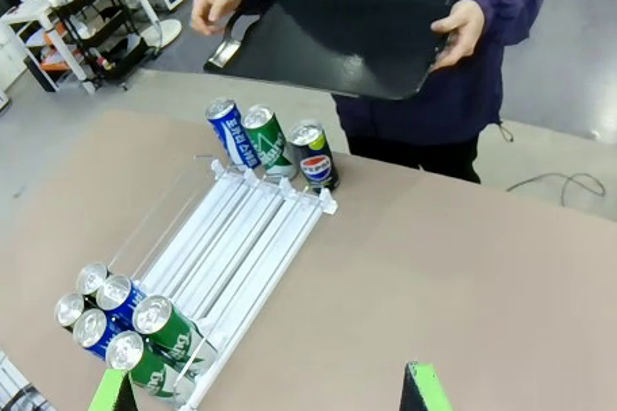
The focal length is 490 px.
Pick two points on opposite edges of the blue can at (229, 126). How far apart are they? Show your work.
Actual size ≈ 12.7 cm
Edges: (216, 100), (249, 166)
Size in the image = √((249 − 216)² + (166 − 100)²) = 74 px
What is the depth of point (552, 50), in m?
2.007
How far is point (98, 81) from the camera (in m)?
3.021
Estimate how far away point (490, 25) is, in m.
0.606
